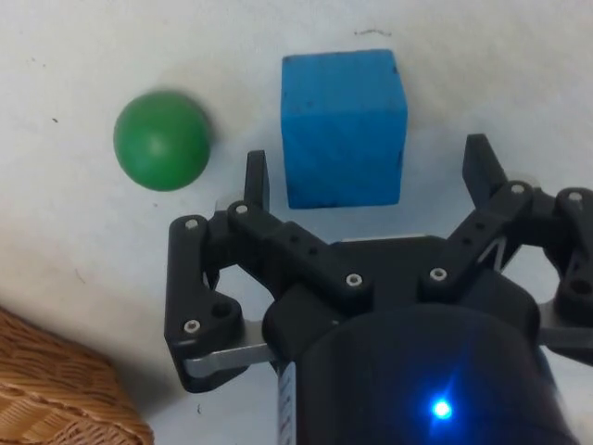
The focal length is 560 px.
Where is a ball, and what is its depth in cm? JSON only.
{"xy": [162, 140], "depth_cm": 23.7}
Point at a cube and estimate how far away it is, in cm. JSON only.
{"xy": [343, 127], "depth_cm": 22.0}
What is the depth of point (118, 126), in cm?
24.3
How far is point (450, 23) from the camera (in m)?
0.244
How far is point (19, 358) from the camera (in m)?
0.343
